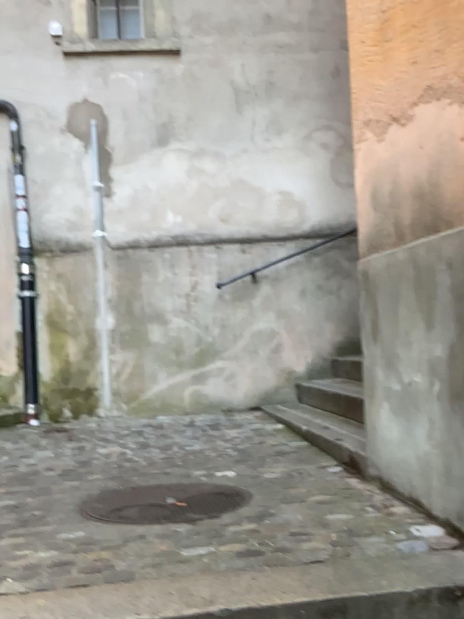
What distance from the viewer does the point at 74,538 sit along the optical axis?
274 centimetres

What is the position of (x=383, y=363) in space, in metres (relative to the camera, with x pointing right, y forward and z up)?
(0.62, 3.22, -0.22)

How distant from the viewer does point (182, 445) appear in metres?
4.43

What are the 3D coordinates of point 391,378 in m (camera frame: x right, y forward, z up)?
(0.63, 3.15, -0.27)

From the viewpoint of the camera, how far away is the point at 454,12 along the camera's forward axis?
97.4 inches

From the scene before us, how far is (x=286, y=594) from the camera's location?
2.15 m

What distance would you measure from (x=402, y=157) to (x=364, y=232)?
434 mm

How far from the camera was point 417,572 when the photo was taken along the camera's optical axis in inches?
89.7

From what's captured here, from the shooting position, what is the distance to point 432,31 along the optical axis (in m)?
2.65

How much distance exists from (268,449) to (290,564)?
70.6 inches

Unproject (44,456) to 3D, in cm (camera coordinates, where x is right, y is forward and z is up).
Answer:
(-103, 436, -81)

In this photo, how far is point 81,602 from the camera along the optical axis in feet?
6.99

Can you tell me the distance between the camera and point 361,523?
2.74 m

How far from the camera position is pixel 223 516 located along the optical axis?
9.59ft
